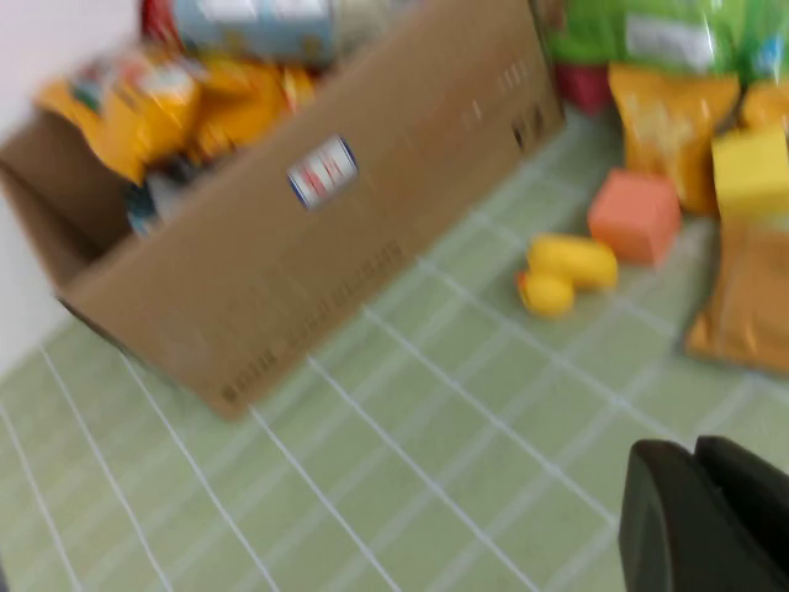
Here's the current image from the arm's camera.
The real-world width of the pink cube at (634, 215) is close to 48 millimetres.
